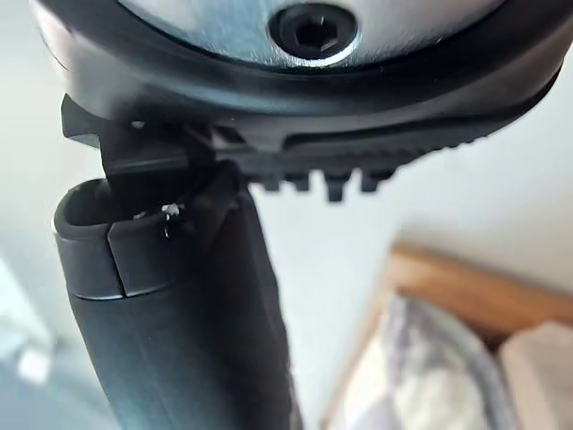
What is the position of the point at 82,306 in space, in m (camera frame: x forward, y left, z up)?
(0.057, 0.045, -0.019)

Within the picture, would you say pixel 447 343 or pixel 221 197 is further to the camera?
pixel 447 343

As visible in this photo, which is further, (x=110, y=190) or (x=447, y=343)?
(x=447, y=343)

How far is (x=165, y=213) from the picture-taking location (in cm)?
5.4

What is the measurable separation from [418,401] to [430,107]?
0.44 m

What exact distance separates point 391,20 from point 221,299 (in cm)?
6.2

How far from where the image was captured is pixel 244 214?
0.07 metres

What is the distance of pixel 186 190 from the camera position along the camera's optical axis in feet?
0.19

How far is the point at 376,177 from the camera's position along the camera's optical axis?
0.297 feet

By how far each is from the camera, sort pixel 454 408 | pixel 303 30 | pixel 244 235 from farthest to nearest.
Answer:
pixel 454 408 → pixel 244 235 → pixel 303 30

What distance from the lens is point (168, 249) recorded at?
5.4 centimetres

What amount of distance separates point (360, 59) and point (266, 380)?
7.8cm

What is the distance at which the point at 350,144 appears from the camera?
0.07 metres

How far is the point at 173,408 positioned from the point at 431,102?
0.09 m

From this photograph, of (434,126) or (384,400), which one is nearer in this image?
(434,126)

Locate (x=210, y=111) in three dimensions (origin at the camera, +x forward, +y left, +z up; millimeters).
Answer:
(53, 16, 21)

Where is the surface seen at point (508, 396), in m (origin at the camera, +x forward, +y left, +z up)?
(0.352, -0.287, -0.235)

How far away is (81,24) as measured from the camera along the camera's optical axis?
4.2 cm

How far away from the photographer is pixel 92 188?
6.1 centimetres

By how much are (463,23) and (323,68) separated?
0.02 metres

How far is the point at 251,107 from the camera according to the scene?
5.2 centimetres

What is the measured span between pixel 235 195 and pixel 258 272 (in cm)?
2.1

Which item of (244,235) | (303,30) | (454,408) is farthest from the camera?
(454,408)
